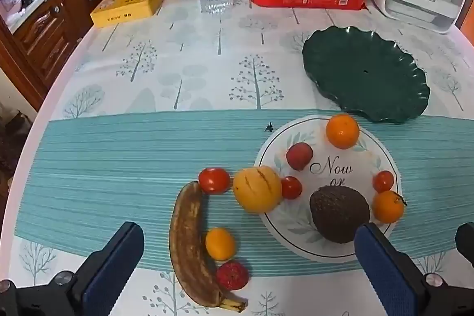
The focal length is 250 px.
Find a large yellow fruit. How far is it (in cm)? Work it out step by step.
Pixel: (258, 185)
Edge pixels: (233, 193), (281, 187)
Apparent size = sqrt((281 - 233)^2 + (193 - 187)^2) = 48 px
Real size: about 5.0 cm
Distance from the camera = focal length * real size / apparent size = 250 * 5.0 / 48 = 26.0 cm
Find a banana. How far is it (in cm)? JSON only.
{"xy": [194, 274], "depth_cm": 22.8}
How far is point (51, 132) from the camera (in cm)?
36.4
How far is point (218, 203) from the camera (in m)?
0.297
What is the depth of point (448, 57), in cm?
44.5
